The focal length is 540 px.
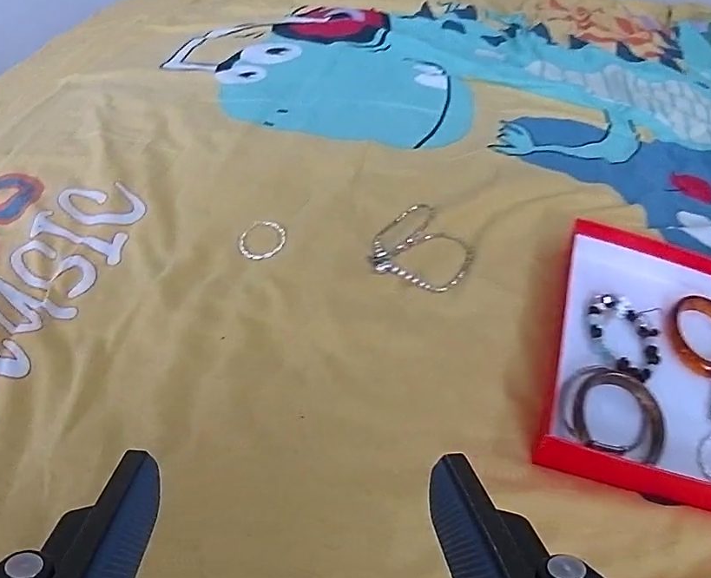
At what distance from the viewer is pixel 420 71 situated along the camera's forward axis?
2.226 feet

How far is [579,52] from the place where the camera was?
75.8cm

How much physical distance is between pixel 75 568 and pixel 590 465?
0.974ft

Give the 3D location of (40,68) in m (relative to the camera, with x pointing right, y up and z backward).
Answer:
(-0.573, 0.428, -0.815)

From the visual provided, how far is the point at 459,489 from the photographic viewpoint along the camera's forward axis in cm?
9.7

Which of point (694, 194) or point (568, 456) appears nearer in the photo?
point (568, 456)

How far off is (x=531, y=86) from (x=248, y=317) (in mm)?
501

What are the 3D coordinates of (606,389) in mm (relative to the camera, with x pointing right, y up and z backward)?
(178, -67, -343)

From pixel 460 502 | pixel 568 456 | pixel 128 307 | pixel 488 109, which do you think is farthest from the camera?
pixel 488 109

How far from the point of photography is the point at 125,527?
0.084 m

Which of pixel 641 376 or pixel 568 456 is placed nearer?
pixel 568 456

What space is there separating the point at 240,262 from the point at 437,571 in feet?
0.923

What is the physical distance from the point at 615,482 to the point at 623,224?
25.7cm

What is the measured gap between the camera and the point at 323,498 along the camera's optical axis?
293 millimetres

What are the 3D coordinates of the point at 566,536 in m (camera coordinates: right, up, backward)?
(0.127, -0.141, -0.273)

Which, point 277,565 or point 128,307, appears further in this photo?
point 128,307

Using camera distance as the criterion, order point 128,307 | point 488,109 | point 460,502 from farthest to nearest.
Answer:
1. point 488,109
2. point 128,307
3. point 460,502

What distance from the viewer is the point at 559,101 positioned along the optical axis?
0.620 m

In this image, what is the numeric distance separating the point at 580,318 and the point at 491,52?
0.513 m

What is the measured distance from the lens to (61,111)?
2.096 feet

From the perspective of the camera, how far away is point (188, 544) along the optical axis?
267 mm

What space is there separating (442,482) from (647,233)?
17.17 inches

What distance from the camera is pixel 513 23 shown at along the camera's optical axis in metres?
0.826
